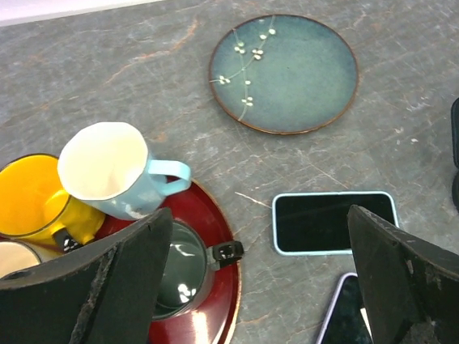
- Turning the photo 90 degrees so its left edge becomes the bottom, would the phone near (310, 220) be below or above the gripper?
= above
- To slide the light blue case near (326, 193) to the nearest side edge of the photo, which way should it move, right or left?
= right
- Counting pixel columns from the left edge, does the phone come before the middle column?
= no
